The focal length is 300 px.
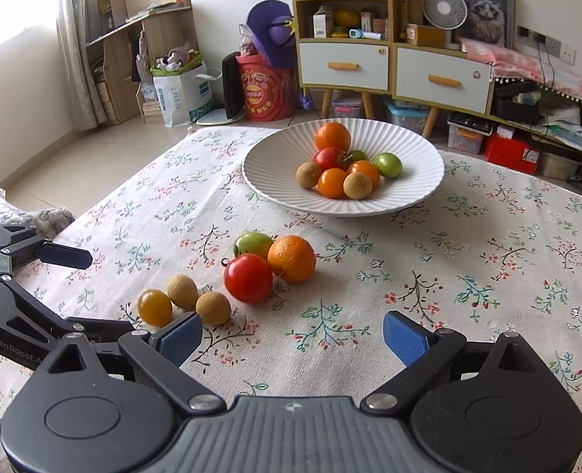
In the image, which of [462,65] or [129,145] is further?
[129,145]

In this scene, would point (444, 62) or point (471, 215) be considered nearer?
point (471, 215)

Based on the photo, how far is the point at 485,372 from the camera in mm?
59

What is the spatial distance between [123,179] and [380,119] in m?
1.14

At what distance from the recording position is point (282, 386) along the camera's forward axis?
0.17 metres

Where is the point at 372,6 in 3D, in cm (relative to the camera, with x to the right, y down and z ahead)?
(34.1, -97.2, 95.2)

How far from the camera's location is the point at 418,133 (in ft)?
3.59

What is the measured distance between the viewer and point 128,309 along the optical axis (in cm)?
22.5

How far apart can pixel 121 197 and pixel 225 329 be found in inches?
10.95

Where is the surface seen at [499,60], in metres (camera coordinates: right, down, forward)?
(0.716, -0.615, 0.711)

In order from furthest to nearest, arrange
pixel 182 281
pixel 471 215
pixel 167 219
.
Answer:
pixel 167 219 > pixel 471 215 > pixel 182 281

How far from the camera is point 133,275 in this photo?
0.25 m

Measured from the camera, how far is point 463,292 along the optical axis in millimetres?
204

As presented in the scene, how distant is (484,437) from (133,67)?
76.83 inches

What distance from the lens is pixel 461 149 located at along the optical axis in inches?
40.54

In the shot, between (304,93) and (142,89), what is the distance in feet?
3.35

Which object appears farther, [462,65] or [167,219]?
[462,65]

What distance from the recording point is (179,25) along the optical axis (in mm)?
1372

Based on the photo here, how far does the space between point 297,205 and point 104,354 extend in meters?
0.18

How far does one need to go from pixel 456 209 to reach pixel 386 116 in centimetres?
104.7

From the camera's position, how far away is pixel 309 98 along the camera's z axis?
3.962 ft

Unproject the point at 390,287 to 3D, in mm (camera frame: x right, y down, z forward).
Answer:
(76, 39, 217)

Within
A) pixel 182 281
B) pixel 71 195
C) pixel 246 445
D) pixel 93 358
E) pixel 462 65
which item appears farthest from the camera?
pixel 71 195
